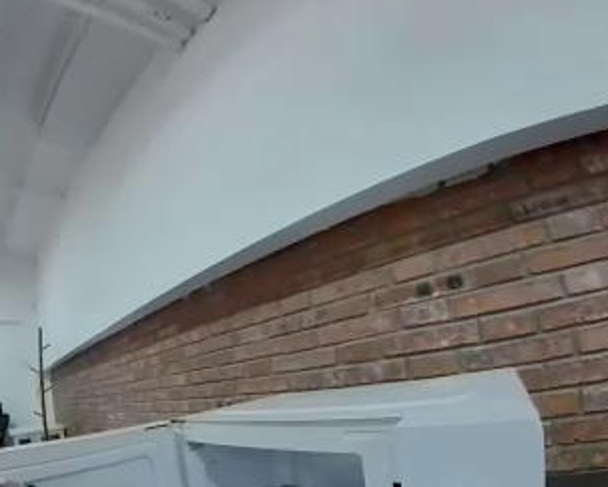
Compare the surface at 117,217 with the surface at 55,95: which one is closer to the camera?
the surface at 117,217
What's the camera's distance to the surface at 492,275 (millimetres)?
604 mm
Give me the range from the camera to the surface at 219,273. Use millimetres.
1027 mm
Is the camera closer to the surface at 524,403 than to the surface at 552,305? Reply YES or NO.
YES
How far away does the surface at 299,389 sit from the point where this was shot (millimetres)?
803 mm
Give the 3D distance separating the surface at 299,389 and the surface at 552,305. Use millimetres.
673 mm
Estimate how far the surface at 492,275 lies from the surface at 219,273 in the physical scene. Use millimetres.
814 mm
